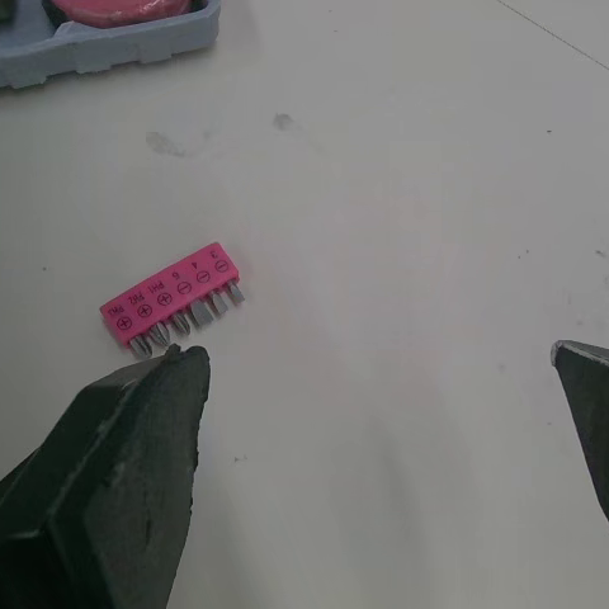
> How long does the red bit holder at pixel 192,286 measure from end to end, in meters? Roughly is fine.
Roughly 0.04 m.
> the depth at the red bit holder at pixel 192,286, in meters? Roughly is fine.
Roughly 0.17 m.
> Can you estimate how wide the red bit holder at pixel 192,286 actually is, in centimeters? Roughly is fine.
Roughly 2 cm.
